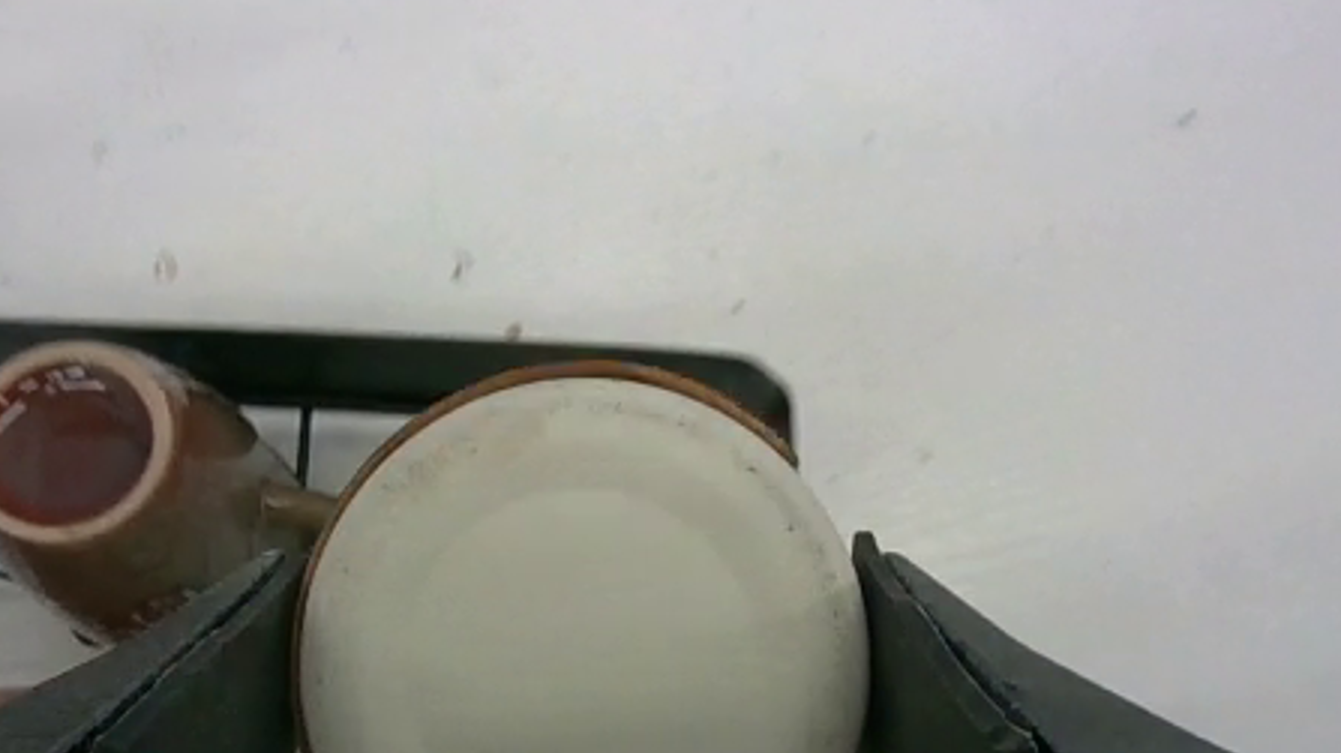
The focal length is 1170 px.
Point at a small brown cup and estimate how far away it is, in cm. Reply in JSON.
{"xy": [118, 484], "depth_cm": 22.7}
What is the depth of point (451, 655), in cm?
12.9
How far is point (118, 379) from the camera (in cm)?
23.2
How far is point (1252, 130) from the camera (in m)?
0.406
